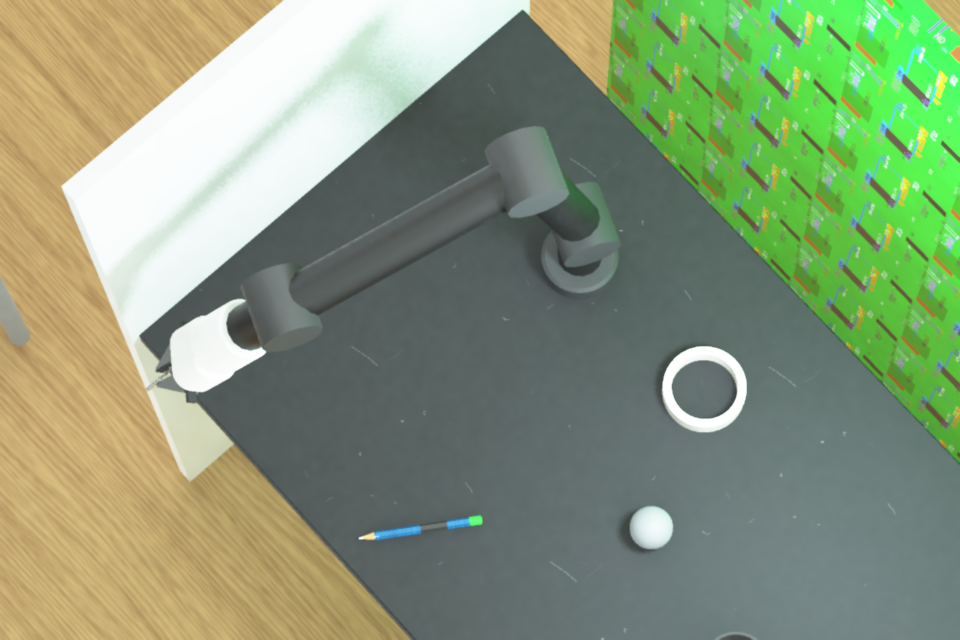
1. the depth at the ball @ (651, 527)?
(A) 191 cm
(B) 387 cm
(B)
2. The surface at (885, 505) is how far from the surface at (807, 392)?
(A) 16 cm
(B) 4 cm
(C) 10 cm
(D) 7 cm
(A)
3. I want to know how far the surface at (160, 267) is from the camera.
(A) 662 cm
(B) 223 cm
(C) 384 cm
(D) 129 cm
(C)
